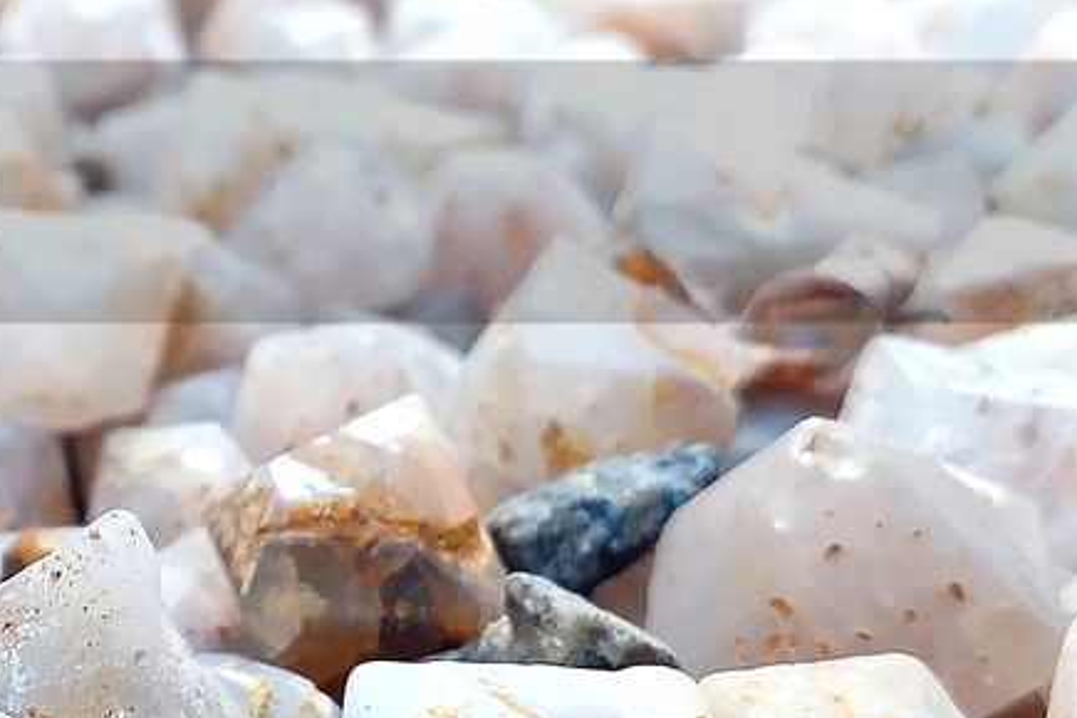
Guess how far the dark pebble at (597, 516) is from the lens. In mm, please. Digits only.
178
